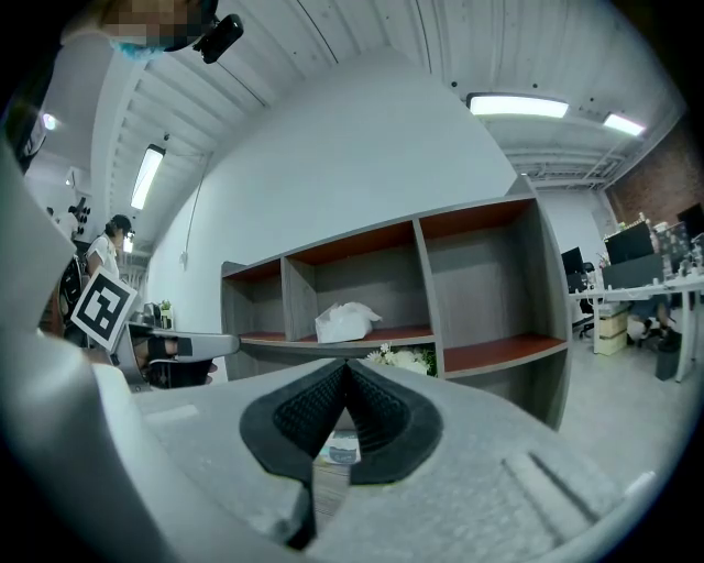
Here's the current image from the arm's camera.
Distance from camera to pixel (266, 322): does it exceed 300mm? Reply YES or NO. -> YES
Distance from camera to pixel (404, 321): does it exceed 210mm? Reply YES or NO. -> YES
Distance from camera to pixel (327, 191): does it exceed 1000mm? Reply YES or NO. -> NO
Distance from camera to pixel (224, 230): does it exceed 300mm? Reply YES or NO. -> YES
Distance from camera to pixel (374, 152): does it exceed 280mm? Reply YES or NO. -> YES
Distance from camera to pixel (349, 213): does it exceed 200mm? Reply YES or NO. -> YES
